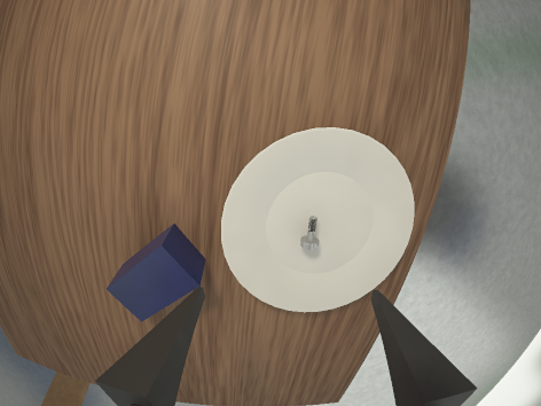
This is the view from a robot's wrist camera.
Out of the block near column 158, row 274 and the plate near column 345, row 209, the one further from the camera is the plate.
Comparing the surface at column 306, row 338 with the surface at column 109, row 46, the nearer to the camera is the surface at column 109, row 46.
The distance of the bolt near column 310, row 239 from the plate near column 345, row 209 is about 4.9 centimeters.
